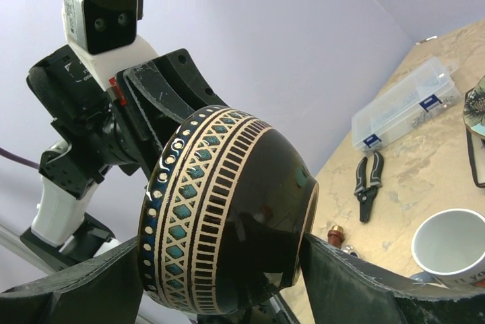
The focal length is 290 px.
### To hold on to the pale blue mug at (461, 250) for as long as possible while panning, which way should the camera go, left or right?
Right.

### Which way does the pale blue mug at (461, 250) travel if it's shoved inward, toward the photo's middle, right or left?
Left.

